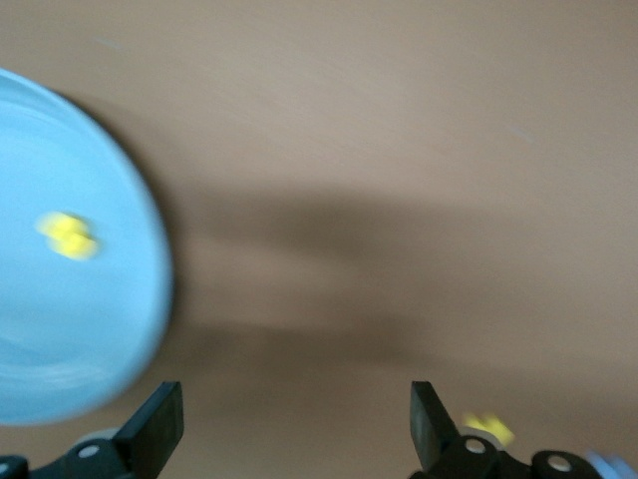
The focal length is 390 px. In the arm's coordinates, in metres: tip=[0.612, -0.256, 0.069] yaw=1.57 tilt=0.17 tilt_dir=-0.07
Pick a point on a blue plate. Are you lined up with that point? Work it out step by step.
Blue plate: at (85, 254)
Going straight down, the gripper lands at: (306, 313)
Error right in the image: about -0.125 m
Error up in the image: about 0.043 m
Image right, in the arm's axes = (cos(yaw), sin(yaw)) = (cos(1.57), sin(1.57)) = (0.001, 1.000)
Image up, in the arm's axes = (-sin(yaw), cos(yaw)) = (-1.000, 0.001)
Move = error right * image right + error up * image up = -0.125 * (0.001, 1.000) + 0.043 * (-1.000, 0.001) = (-0.043, -0.125) m
Goal = tip + move = (0.612, -0.256) + (-0.043, -0.125) = (0.569, -0.381) m
Length of the move = sqrt((-0.043)^2 + (-0.125)^2) = 0.132 m
Lined up (within 0.02 m)? 0.132 >= 0.02, so no
